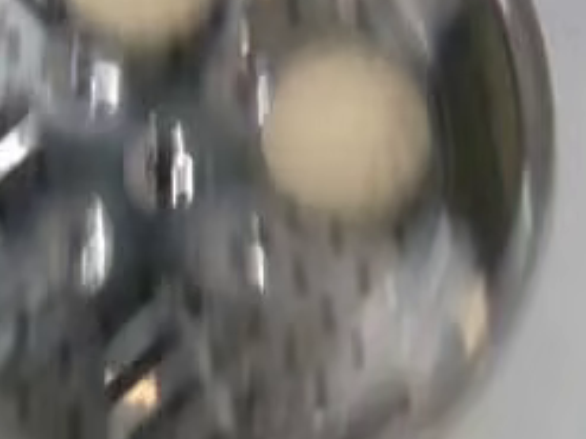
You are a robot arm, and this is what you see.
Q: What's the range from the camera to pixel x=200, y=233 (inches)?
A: 14 inches.
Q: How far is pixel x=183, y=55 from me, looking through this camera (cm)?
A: 36 centimetres.
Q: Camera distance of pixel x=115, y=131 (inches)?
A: 14 inches.
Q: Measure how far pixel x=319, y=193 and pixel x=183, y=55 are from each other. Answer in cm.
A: 9 centimetres.
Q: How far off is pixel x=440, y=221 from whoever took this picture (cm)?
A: 37 centimetres.
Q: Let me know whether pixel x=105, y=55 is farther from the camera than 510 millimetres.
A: No.
